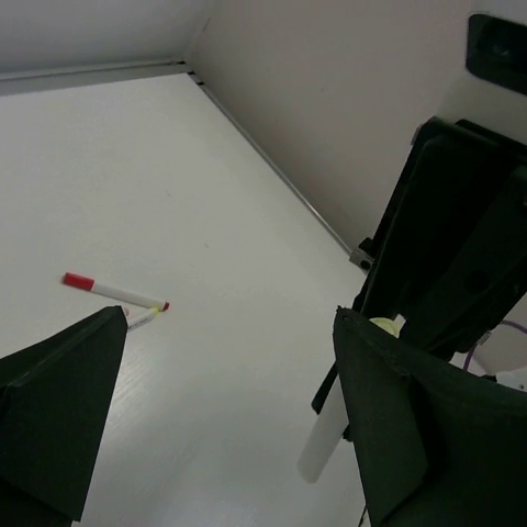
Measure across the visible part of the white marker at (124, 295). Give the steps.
True size ≈ 12.3 cm
Endpoints: (64, 277), (168, 308)
Apparent size = √((168 - 64)² + (308 - 277)²) = 109 px
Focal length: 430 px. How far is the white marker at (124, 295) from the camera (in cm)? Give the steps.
Distance from the camera = focal length · true size / apparent size = 430 · 12.3 / 109 = 48.5 cm
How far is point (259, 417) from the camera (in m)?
0.515
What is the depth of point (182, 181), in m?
0.663
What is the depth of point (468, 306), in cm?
17.0
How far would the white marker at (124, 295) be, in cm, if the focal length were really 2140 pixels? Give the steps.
Distance from the camera = focal length · true size / apparent size = 2140 · 12.3 / 109 = 241.5 cm
